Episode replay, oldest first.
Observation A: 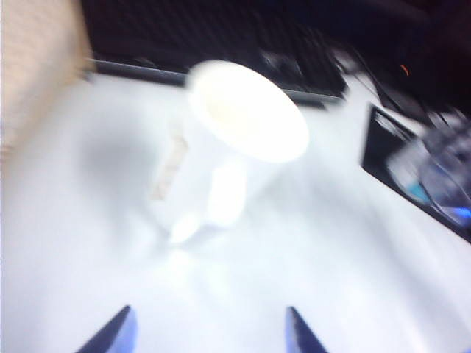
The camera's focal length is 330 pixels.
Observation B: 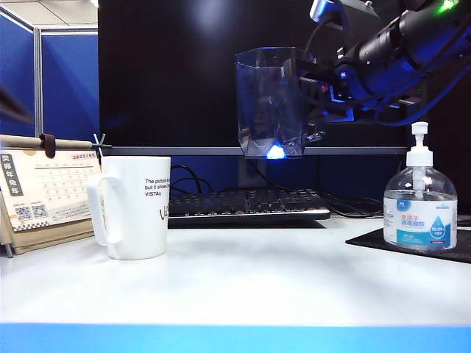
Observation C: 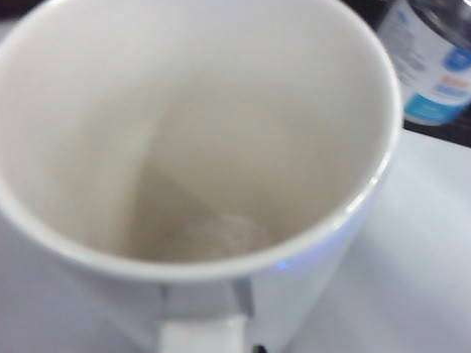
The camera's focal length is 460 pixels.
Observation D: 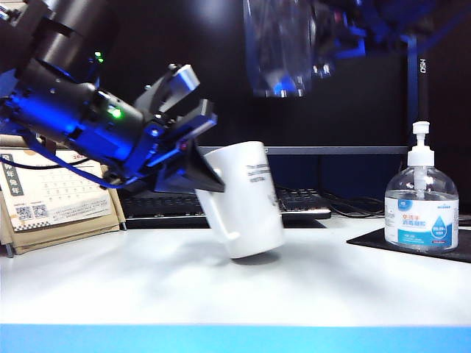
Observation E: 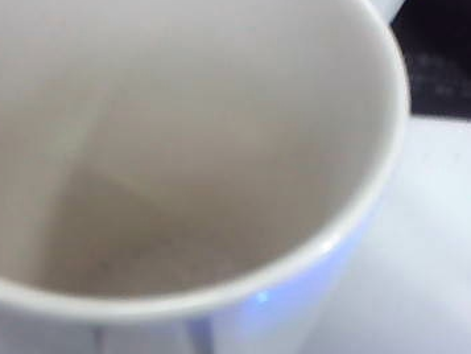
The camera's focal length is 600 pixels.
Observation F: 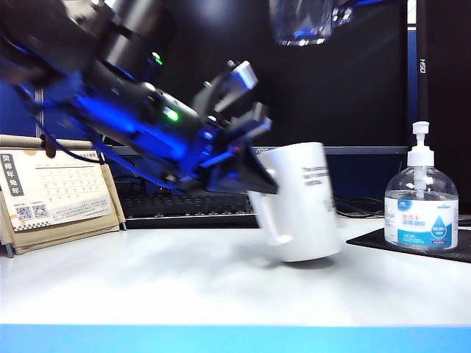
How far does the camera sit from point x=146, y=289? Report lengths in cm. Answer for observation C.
Somewhere near 7.2 cm.
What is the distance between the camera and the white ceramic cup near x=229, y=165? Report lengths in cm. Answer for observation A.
About 19.3 cm from the camera.
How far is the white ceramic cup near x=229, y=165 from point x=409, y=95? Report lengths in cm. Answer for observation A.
About 62.7 cm, straight-line.
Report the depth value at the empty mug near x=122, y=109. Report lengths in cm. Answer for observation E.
Approximately 14.2 cm.
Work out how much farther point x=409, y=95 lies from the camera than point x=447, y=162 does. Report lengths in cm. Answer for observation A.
Close to 42.2 cm.
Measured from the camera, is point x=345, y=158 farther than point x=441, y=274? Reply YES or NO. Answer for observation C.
NO
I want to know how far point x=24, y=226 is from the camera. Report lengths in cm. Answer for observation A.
Maybe 22.7 cm.
